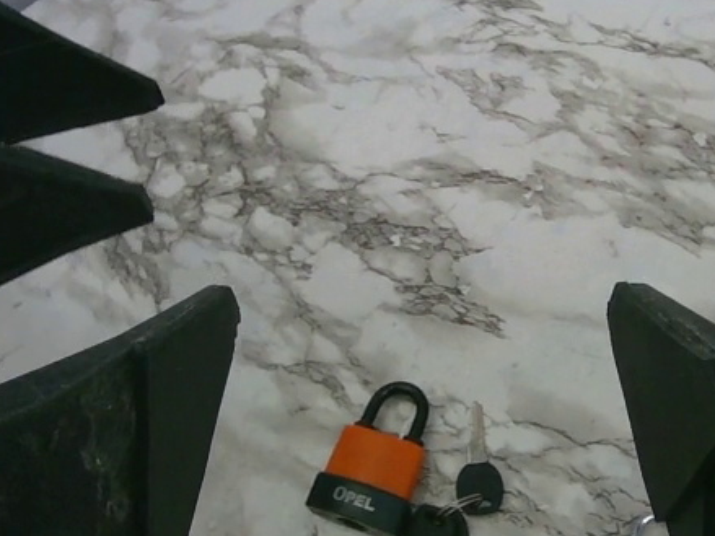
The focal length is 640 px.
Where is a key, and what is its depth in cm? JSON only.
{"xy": [479, 478], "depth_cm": 30.2}
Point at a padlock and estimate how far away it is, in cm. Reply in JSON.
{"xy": [364, 489], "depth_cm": 28.7}
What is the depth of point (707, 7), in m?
0.485
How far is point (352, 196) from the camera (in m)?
0.416
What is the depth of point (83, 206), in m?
0.202
